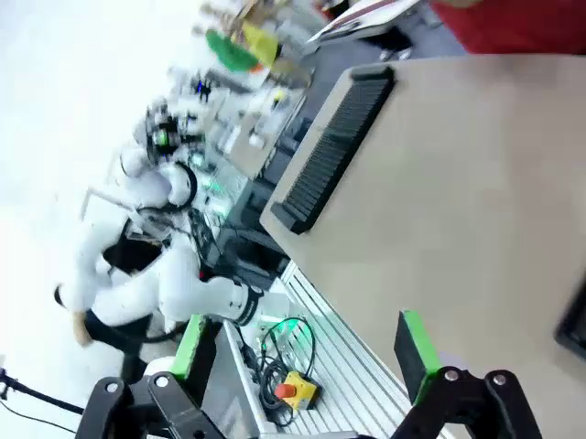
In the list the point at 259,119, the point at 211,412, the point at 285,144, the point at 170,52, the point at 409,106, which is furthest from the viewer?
the point at 170,52

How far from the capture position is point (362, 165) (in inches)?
29.07

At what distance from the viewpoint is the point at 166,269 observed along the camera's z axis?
2.724 ft

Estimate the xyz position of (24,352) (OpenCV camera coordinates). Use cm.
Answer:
(-268.4, 124.8, 228.5)

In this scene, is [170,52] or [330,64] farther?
[170,52]

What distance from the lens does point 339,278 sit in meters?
0.649

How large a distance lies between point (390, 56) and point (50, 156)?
4917 mm

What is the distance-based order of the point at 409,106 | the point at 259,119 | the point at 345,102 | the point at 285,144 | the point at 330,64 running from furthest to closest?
1. the point at 330,64
2. the point at 259,119
3. the point at 285,144
4. the point at 345,102
5. the point at 409,106

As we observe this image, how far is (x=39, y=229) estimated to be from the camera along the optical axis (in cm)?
389.0

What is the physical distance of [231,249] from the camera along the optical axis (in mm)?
2434

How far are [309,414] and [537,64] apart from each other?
917 millimetres

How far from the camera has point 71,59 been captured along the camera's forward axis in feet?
11.934

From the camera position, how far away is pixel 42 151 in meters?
3.963

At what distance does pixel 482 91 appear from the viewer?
0.504 meters

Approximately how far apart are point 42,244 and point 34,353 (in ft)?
6.301

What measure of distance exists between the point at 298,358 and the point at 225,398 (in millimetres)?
349

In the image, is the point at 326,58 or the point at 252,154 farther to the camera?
the point at 326,58

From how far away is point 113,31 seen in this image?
147.27 inches

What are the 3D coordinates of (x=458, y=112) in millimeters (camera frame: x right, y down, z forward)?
(308, -217, 543)

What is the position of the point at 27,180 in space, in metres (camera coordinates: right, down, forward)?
(-4.288, -0.743, 3.985)

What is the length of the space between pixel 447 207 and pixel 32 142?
18.385 feet

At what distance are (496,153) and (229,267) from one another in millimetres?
2015

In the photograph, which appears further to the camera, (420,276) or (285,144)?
(285,144)
